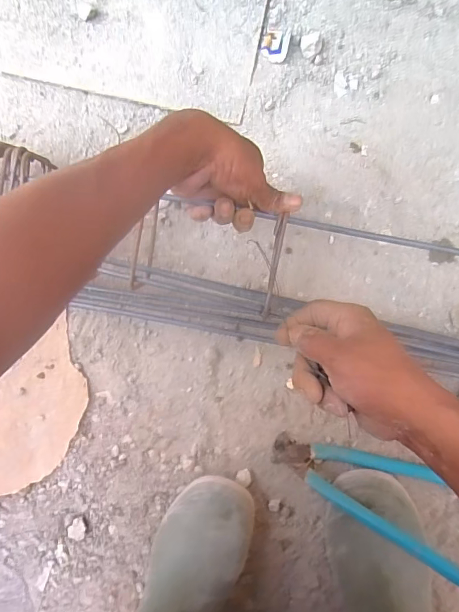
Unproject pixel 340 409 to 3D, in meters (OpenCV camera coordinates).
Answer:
(0.080, 0.075, 0.296)

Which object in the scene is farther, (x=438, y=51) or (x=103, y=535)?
(x=103, y=535)

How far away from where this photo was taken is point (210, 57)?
1.517 ft

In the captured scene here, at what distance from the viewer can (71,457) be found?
505 millimetres

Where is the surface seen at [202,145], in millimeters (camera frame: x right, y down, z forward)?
(-20, -121, 310)

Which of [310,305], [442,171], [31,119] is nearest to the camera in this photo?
[310,305]

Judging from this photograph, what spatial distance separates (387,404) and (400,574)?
0.862 ft

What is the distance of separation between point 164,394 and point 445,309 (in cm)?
33.5

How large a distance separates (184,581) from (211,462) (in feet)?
0.400

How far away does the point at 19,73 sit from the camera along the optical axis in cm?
47.8

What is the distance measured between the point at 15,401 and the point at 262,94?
0.473 m

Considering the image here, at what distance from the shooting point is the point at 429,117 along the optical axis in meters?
0.445

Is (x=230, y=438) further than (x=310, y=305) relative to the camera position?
Yes

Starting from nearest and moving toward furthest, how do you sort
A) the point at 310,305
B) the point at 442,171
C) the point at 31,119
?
1. the point at 310,305
2. the point at 442,171
3. the point at 31,119

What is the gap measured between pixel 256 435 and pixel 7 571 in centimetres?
36.5

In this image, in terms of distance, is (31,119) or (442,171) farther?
(31,119)

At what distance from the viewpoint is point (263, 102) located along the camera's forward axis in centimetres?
46.6

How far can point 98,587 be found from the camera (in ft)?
1.661

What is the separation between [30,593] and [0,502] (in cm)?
11.8

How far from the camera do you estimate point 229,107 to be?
471 mm

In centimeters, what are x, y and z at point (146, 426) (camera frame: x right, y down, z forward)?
(-10.2, 14.9, 50.6)

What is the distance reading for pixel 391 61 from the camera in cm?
45.2

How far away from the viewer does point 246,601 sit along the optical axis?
1.611 feet
